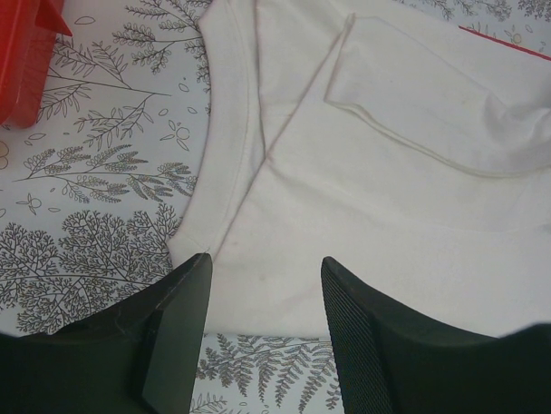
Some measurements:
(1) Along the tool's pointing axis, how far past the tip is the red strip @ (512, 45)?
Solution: 20.6 cm.
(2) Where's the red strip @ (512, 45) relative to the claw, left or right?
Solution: Right.
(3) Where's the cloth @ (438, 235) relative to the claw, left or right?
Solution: Right.
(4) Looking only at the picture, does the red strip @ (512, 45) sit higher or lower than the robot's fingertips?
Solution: Higher.
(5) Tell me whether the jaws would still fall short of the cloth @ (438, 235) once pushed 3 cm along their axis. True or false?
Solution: True.
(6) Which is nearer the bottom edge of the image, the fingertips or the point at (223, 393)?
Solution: The point at (223, 393).
